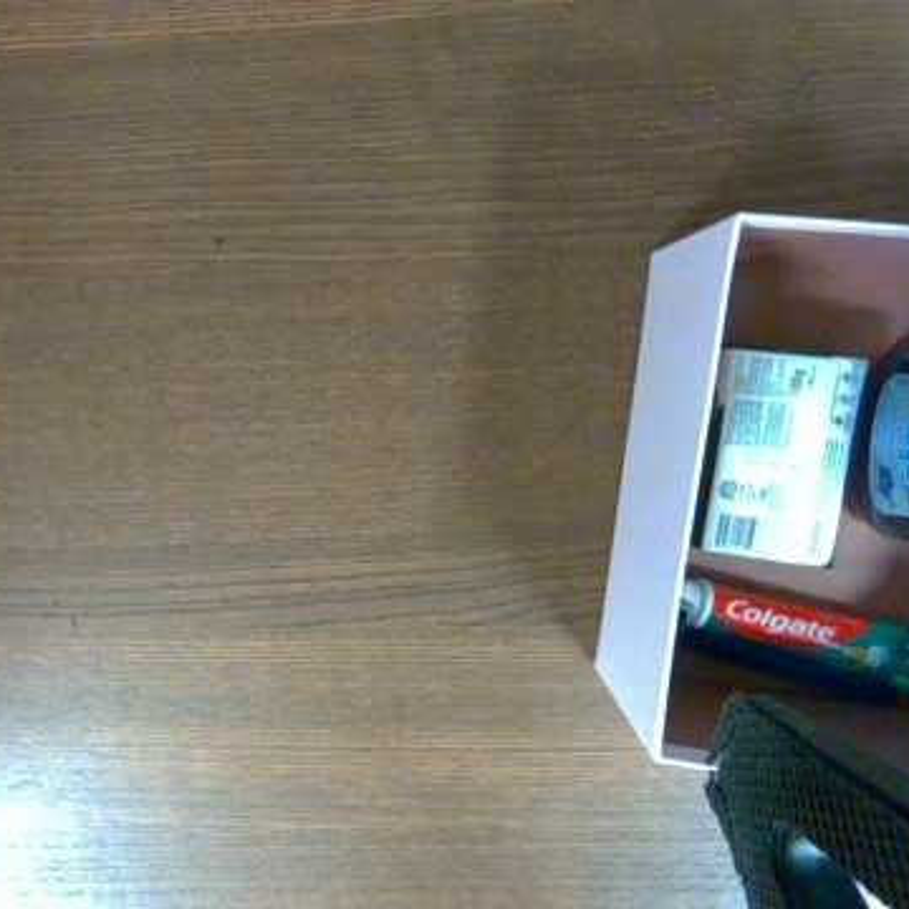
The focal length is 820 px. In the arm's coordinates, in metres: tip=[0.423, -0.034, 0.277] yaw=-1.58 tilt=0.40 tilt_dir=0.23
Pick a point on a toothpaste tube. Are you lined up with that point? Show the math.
Toothpaste tube: pixel (890, 660)
Going straight down, the gripper lands at: (394, 487)
Error right in the image: about 0.215 m
Error up in the image: about -0.069 m
Image right, in the arm's axes = (cos(yaw), sin(yaw)) = (cos(-1.58), sin(-1.58)) = (-0.009, -1.000)
Image up, in the arm's axes = (-sin(yaw), cos(yaw)) = (1.000, -0.009)
Move = error right * image right + error up * image up = 0.215 * (-0.009, -1.000) + (-0.069) * (1.000, -0.009) = (-0.071, -0.214) m
New position = tip + move = (0.423, -0.034) + (-0.071, -0.214) = (0.352, -0.248) m
Distance to move = sqrt((-0.071)^2 + (-0.214)^2) = 0.225 m
Lined up (within 0.02 m)? 0.225 >= 0.02, so no
